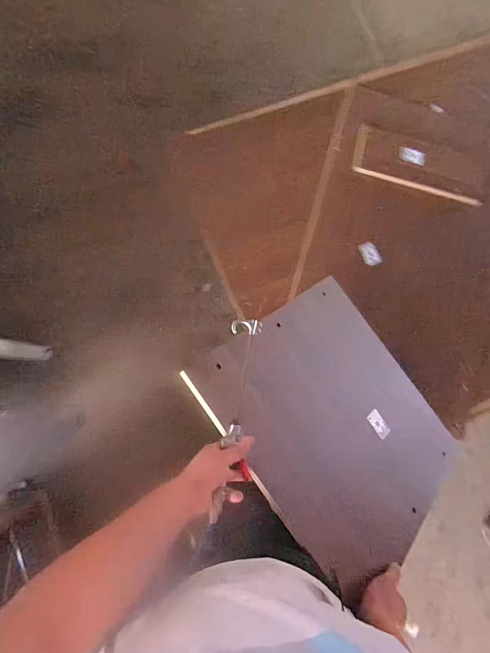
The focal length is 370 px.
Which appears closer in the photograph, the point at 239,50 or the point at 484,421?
the point at 484,421

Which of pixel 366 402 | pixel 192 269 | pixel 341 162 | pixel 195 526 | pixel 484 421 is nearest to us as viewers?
pixel 195 526

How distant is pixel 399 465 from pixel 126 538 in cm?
59.7

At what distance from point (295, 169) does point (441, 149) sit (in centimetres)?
40.1

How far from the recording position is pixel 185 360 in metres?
1.370

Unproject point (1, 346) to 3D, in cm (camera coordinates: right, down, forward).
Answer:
(-90.4, 7.5, 136.2)

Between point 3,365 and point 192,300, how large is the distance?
2.523 feet

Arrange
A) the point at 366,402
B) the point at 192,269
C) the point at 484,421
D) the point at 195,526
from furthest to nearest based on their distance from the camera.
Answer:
the point at 484,421
the point at 192,269
the point at 366,402
the point at 195,526

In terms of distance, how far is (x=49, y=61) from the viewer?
5.086ft

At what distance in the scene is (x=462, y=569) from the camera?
59.47 inches

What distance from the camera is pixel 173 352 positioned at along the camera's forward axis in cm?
140.7

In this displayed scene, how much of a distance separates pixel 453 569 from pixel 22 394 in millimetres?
1912

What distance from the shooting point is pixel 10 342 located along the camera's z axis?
4.590 ft

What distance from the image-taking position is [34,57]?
1503mm

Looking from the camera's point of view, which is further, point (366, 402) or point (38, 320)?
point (38, 320)

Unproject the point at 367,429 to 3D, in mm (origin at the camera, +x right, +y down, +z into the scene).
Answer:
(280, 237, 837)

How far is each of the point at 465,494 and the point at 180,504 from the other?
1.538m

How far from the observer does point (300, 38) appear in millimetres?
1874

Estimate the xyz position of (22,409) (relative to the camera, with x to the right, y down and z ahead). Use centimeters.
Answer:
(-88.8, 32.9, 146.0)

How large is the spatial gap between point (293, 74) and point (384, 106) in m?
1.051

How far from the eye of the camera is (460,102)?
3.630 feet

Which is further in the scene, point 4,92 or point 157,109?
point 157,109

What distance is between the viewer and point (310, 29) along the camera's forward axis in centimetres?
182.4
